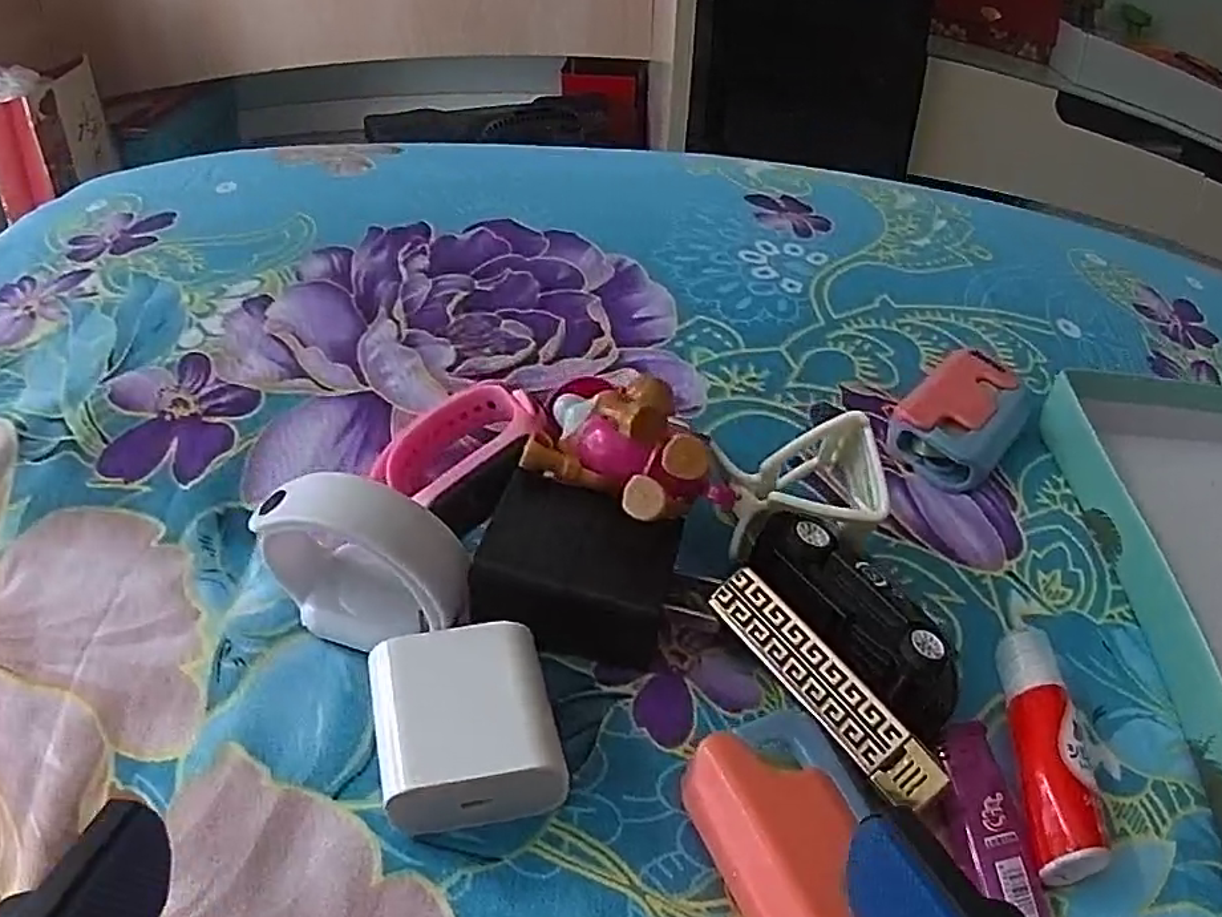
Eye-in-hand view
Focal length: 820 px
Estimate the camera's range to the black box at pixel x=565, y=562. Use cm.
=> about 21.0 cm
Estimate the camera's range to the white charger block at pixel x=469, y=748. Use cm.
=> about 17.9 cm
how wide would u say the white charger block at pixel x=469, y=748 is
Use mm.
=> about 40 mm
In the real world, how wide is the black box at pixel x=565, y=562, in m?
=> about 0.050 m
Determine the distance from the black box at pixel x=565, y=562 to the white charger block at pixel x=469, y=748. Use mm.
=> about 57 mm
